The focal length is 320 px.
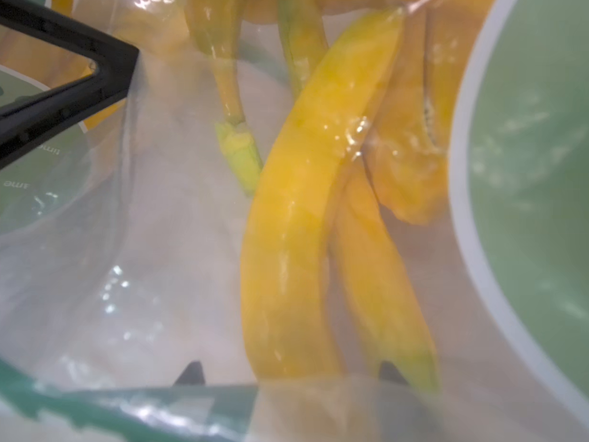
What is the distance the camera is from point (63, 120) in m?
0.11

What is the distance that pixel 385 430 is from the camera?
0.11m

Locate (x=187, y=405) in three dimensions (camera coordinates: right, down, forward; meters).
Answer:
(-0.028, 0.044, 0.085)

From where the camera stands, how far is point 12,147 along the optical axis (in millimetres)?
92

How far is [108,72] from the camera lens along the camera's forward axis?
10.7 cm

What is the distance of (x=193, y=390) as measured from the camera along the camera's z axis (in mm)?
89

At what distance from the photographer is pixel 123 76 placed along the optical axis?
112 millimetres

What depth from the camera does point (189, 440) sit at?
85mm

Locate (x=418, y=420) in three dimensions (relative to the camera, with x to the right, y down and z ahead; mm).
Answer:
(28, 41, 73)

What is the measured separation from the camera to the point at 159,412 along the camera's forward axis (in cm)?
8.0

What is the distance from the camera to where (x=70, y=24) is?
8.8cm

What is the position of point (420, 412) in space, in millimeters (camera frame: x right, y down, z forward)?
(48, 68, 126)
